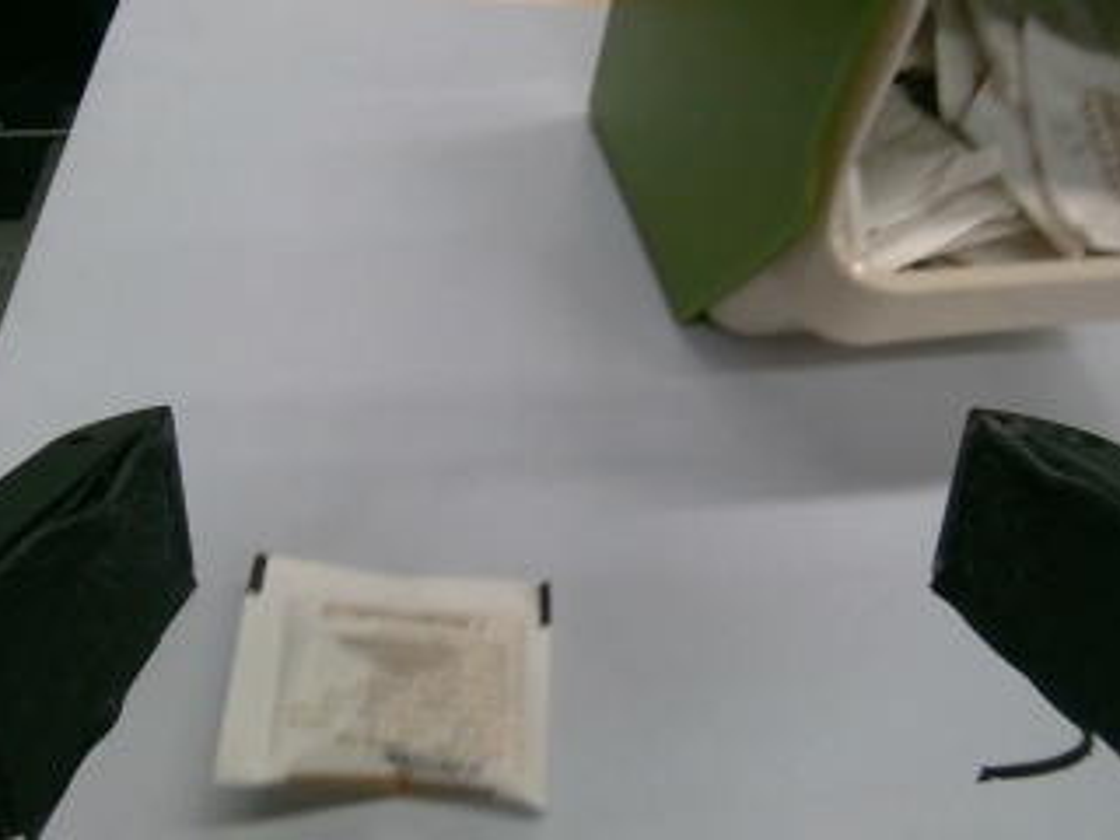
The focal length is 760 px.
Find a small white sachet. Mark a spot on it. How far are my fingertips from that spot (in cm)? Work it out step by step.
Where the fingertips would meet: pixel (547, 471), depth ≈ 11.4 cm
Small white sachet: pixel (386, 680), depth ≈ 15.7 cm
Ahead = object depth − fingertip depth = 15.7 − 11.4 = 4.3 cm
Right of the fingertips ≈ -3.0 cm
Down from the fingertips ≈ 4.6 cm
Straight-line distance = √(ahead² + right² + down²) = √(4.3² + (-3.0)² + 4.6²) = 7.0 cm
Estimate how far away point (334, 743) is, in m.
0.147
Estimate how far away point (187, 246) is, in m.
0.240
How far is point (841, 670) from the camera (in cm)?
17.6
